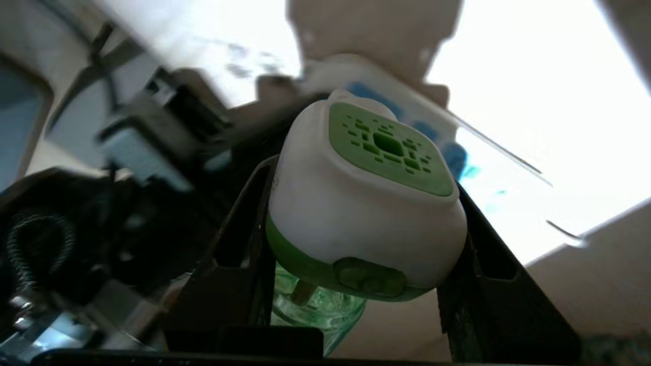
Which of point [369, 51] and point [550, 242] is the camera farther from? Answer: Point [550, 242] is further away.
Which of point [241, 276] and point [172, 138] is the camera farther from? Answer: Point [172, 138] is further away.
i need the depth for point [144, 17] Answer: Depth: 0.204 m.
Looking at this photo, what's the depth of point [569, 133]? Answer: Depth: 0.205 m.
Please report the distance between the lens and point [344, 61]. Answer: Close to 0.197 m.
